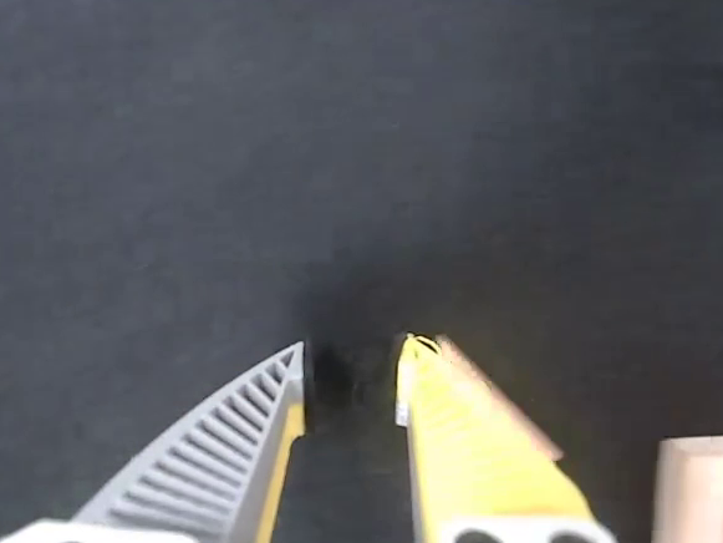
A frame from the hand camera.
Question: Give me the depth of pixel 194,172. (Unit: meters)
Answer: 0.114 m

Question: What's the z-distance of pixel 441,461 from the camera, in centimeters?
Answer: 9.4 cm

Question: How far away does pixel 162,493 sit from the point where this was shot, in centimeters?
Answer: 8.3 cm

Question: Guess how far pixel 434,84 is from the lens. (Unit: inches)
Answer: 4.4 in

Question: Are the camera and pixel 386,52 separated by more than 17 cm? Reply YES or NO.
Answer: NO

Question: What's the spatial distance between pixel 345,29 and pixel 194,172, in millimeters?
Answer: 41 mm

